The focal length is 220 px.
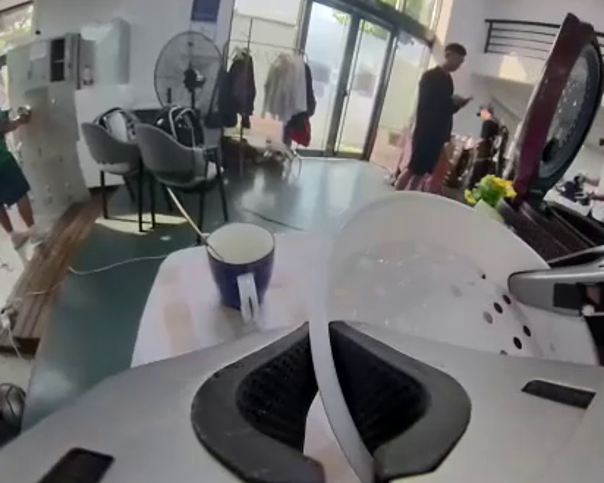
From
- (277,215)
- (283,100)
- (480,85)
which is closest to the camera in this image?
(277,215)

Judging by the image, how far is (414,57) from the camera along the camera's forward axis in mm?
2830

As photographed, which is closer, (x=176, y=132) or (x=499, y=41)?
(x=176, y=132)

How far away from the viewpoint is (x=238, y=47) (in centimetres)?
196.7

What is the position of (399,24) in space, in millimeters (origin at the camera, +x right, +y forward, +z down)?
(1509, 2361, -3435)

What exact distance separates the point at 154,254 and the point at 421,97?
2351mm

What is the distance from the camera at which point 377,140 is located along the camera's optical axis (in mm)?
3489

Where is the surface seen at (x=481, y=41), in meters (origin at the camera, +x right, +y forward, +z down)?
(3.602, 2.577, -3.961)

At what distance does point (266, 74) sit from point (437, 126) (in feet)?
6.868

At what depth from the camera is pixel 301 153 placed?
10.920 feet

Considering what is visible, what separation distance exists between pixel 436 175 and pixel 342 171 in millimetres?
1329

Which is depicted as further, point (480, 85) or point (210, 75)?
point (480, 85)

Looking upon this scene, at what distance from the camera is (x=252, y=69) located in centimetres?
192.3

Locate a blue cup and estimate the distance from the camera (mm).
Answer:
[241,262], 218 mm

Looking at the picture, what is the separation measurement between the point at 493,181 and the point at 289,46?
302.3 cm

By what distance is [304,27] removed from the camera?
2136 millimetres

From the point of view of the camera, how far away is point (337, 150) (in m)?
3.527

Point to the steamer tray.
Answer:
(430,267)

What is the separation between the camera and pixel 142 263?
1.172 metres
